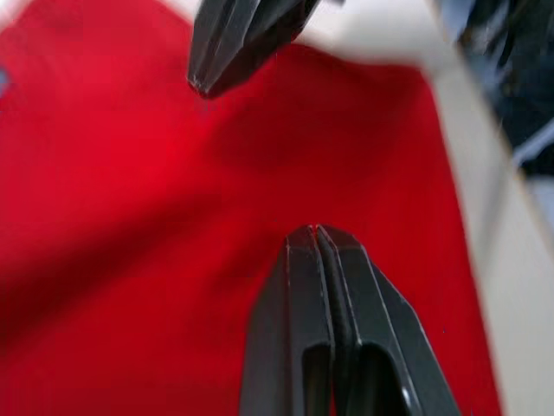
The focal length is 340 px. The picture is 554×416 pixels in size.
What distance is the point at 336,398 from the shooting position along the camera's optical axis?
6.0cm

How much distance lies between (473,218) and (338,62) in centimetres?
12.6

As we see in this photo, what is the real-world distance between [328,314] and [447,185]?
0.145 metres

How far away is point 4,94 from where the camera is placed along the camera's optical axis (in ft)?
0.531

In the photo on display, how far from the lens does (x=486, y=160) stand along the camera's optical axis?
19.1 centimetres

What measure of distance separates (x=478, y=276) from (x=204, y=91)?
13.4cm

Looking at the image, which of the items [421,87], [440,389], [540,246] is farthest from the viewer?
[421,87]

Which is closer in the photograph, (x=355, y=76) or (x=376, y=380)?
(x=376, y=380)

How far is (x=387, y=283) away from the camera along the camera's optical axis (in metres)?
0.068

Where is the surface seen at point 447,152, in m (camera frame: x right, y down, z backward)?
(0.097, -0.031, -0.192)

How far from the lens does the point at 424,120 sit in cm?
20.3

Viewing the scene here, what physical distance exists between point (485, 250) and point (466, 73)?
0.150m

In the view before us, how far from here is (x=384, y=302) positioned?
0.064 metres

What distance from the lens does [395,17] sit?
0.905 feet

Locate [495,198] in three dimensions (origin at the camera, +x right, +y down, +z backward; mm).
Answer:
(113, -4, -175)

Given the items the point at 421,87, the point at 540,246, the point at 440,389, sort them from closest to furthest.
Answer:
the point at 440,389, the point at 540,246, the point at 421,87

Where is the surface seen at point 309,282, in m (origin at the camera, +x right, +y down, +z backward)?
(0.006, 0.015, -0.067)

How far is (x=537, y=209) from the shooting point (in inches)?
6.82

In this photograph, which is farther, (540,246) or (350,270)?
(540,246)

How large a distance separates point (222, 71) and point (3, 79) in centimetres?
14.0

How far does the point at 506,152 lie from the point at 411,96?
0.211 ft

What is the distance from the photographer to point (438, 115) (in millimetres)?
208

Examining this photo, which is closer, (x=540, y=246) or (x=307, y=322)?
(x=307, y=322)
